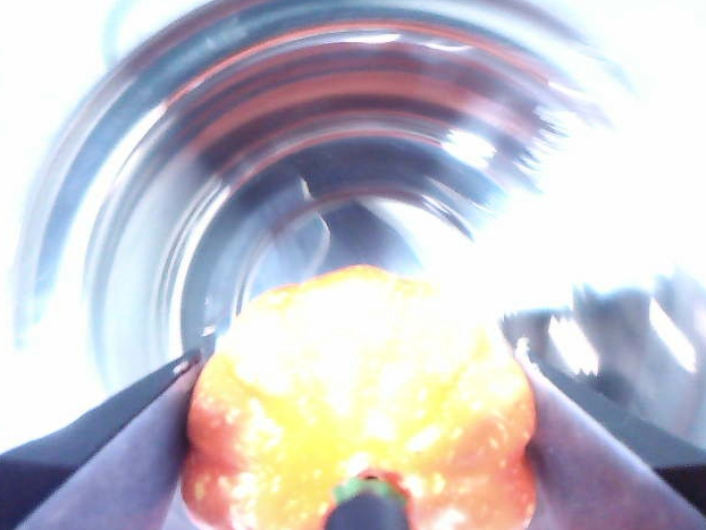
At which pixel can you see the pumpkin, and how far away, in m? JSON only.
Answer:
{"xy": [361, 405], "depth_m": 0.099}

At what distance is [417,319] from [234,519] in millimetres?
52

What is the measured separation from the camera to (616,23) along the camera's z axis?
0.195 metres

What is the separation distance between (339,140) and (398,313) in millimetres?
170

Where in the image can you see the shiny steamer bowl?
[212,173]

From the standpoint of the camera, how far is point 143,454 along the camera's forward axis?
10.2 centimetres

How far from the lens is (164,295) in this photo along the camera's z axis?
0.792 feet

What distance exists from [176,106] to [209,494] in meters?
0.165

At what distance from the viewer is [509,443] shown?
104 mm

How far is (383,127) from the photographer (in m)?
0.254

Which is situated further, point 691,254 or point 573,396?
point 691,254

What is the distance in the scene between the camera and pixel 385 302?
10.7cm

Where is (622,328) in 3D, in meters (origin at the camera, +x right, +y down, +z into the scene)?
(0.108, 0.025, 0.205)

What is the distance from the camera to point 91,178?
0.207 m

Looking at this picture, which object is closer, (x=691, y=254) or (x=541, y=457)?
(x=541, y=457)

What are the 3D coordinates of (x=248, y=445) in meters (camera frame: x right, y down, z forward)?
(-0.020, 0.035, 0.100)

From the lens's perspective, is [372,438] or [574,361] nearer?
[372,438]

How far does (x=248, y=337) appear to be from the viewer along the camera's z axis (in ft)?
0.351

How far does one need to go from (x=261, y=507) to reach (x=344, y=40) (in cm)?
18.0
